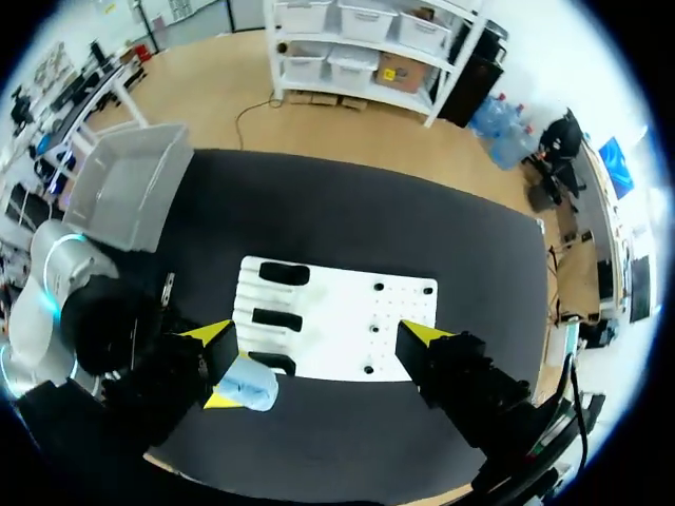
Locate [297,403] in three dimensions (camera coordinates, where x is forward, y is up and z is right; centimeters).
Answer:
(26.0, -22.5, -3.8)

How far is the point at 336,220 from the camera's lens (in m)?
0.34

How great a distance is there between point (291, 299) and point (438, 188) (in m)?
0.32

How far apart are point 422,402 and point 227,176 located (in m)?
0.50

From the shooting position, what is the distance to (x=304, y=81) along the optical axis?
4.098 feet

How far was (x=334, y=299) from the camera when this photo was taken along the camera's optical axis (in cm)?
30.0

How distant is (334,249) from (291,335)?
0.453 feet

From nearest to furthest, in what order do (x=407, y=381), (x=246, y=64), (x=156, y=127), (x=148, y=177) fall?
(x=407, y=381) → (x=156, y=127) → (x=148, y=177) → (x=246, y=64)

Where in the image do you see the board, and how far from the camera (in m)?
[348, 317], 0.294 m

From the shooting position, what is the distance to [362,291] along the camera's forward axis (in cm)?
30.5

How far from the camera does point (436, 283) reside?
311mm

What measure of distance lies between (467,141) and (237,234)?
184.7 cm

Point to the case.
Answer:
(250,387)

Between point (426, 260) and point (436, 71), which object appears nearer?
point (426, 260)

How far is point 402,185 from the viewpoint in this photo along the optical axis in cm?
36.2

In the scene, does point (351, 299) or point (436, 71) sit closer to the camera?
point (351, 299)

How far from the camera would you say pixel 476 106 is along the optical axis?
113.9 centimetres

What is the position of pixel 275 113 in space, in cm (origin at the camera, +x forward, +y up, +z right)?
(136.6, 94.9, -34.7)

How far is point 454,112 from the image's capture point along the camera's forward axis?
1.29 metres
